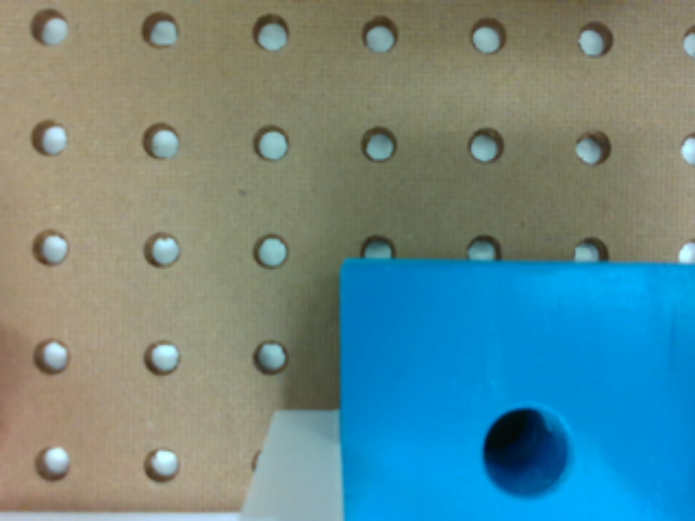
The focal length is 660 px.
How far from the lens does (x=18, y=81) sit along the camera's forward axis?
0.507 ft

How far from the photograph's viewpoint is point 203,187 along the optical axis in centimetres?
15.6

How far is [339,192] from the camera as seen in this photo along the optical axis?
158 millimetres

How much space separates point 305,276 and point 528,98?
0.222 ft

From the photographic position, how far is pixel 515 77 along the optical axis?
15.8cm

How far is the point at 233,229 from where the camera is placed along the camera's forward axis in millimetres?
157

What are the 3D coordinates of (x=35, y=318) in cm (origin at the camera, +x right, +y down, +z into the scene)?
(-7.3, 1.4, 15.6)

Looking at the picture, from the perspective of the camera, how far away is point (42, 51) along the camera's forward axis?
15.4 centimetres

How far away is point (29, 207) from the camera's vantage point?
0.510 feet

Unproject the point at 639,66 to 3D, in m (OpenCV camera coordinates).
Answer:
(0.069, -0.046, 0.159)

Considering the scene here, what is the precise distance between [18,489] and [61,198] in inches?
2.72

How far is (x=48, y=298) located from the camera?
6.15 inches

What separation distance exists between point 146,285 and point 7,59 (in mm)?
61

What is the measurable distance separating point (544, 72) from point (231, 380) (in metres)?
0.104

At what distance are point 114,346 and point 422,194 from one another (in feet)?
0.265

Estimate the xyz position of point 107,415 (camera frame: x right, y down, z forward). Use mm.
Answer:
(-57, 37, 158)

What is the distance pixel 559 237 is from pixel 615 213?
0.015m

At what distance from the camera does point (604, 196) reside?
160 millimetres
